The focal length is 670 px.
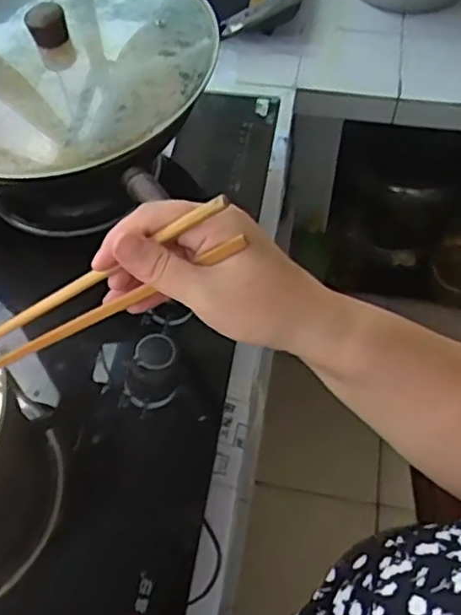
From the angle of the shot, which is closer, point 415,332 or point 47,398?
point 415,332

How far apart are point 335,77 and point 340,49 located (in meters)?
0.045

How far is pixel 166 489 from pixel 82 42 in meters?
0.627

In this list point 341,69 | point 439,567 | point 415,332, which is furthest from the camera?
point 341,69

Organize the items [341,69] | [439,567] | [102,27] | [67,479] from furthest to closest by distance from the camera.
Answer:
[341,69]
[102,27]
[67,479]
[439,567]

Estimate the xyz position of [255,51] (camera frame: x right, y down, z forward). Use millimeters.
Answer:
(39, -403, 1042)

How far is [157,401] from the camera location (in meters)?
0.639

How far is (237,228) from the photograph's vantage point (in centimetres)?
33.7

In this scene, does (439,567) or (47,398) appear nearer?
(439,567)

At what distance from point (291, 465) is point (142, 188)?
91.6 centimetres

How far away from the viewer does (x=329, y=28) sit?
107.5 centimetres

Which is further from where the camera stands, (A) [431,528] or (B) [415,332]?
(B) [415,332]

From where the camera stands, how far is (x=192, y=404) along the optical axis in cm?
64.1

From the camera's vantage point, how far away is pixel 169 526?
0.609 metres

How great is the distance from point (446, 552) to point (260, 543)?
1.112 metres

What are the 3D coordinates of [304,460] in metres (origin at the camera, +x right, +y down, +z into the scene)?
(0.147, 0.305, 1.368)

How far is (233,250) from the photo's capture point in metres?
0.337

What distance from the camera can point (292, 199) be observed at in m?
1.351

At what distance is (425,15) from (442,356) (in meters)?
0.889

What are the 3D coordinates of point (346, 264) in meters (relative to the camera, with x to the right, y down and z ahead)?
(0.273, -0.102, 1.599)

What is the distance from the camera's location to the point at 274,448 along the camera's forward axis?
1363 mm

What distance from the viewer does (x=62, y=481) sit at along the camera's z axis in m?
0.597

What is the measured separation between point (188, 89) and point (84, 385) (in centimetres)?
30.0
